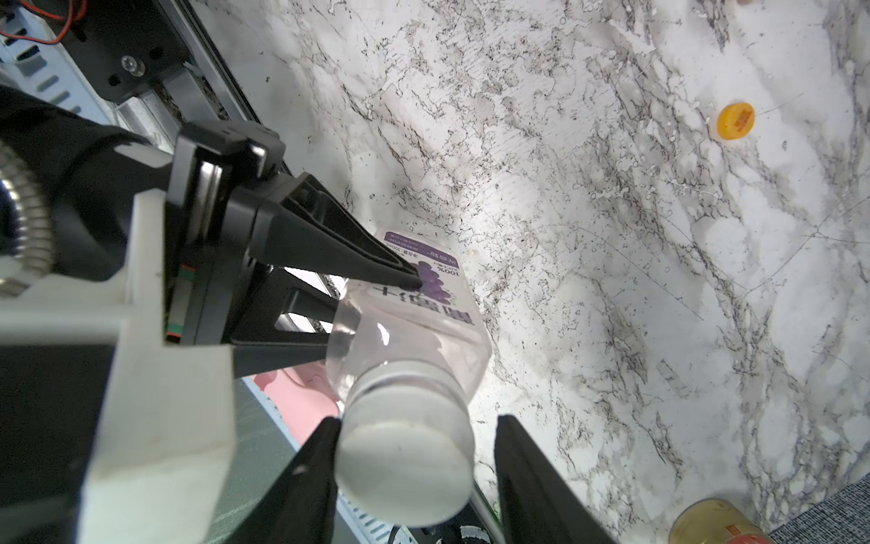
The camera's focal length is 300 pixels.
does the orange cap located at (735,123) fall within 90 cm of gripper tips
Answer in JSON.
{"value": true}
does the white cap located at (406,439) fall within 2.8 cm of gripper tips
Answer in JSON.
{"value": true}
